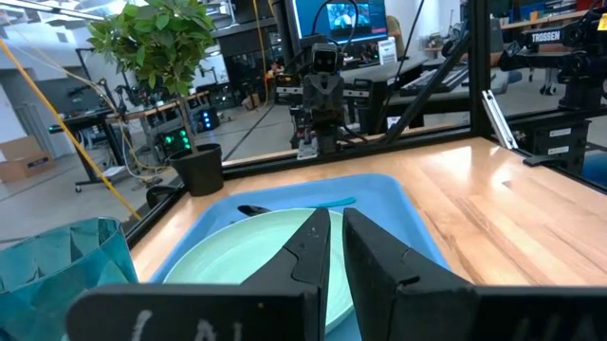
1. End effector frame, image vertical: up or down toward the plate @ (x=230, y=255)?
Move down in the image.
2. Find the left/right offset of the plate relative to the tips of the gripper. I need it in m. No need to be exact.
My estimate is 0.12 meters to the left.
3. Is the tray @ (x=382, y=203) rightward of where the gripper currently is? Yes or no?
Yes
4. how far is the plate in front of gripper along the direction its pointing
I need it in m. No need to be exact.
About 0.27 meters.
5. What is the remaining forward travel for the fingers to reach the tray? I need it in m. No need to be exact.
Around 0.36 meters forward.
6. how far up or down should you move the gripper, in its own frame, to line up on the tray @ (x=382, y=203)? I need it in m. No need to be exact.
Go 0.16 meters down.
